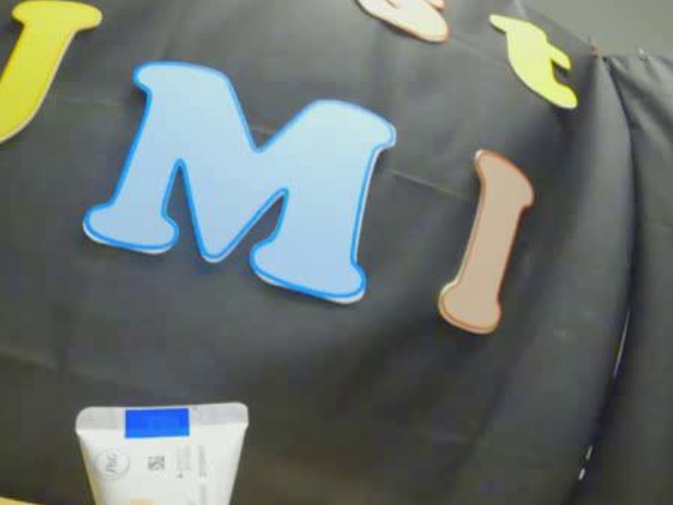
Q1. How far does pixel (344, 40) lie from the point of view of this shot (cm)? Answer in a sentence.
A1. The camera is separated from pixel (344, 40) by 67.4 cm.

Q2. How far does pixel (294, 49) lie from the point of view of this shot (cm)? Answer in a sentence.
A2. The camera is separated from pixel (294, 49) by 63.7 cm.

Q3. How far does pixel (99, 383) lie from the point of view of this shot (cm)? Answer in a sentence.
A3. The camera is separated from pixel (99, 383) by 49.5 cm.

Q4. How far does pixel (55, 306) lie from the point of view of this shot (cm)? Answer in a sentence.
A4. The camera is separated from pixel (55, 306) by 48.7 cm.

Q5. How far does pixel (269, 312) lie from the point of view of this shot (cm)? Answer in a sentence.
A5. The camera is separated from pixel (269, 312) by 60.5 cm.

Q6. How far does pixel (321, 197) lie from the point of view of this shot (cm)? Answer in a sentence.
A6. The camera is separated from pixel (321, 197) by 64.0 cm.

